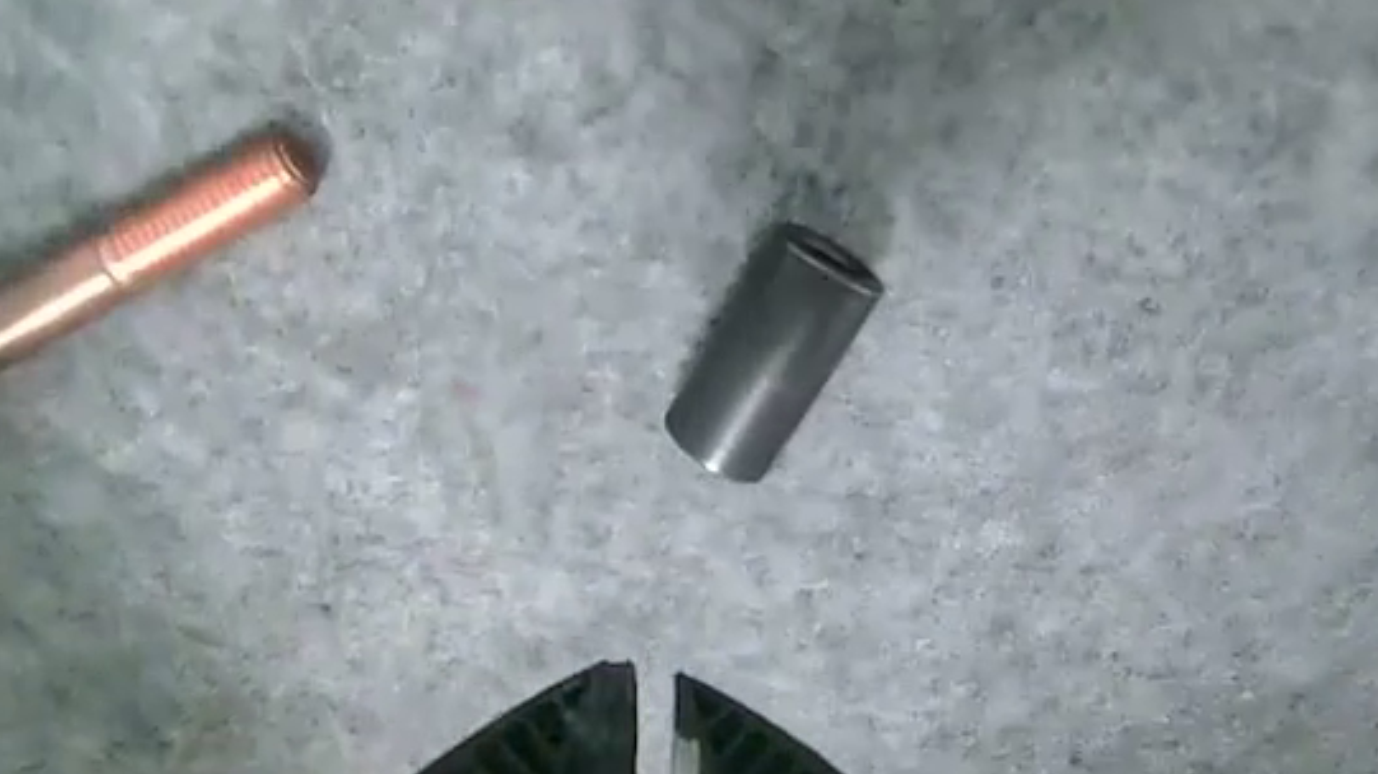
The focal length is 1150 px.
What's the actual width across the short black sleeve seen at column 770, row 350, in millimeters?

18

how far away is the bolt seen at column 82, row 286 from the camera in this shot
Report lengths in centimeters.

15.6

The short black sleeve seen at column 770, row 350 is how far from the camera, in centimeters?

16.0

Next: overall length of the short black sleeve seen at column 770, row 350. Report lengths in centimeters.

3.7

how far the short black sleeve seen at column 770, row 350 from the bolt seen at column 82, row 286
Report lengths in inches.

3.7

